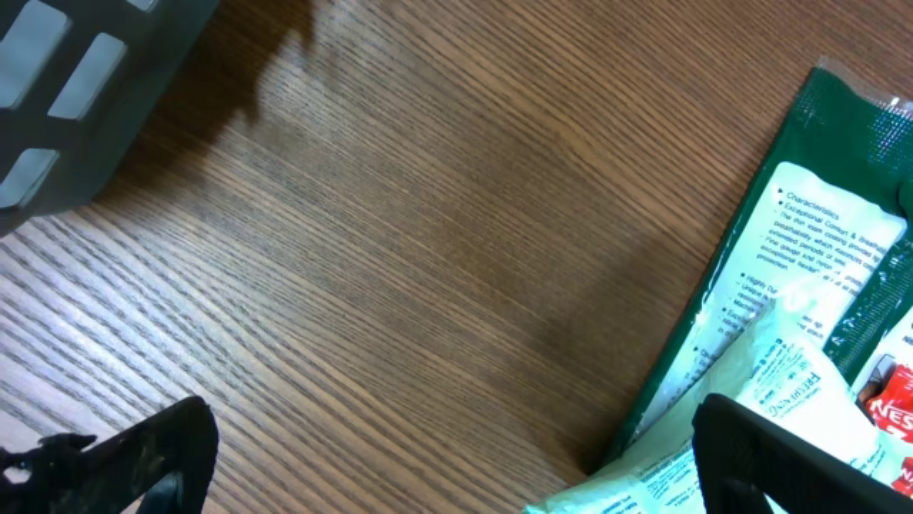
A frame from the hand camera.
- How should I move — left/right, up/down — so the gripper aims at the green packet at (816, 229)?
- Right: 13.7 centimeters, then up: 0.6 centimeters.
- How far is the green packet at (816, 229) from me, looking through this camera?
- ~17.4 centimeters.
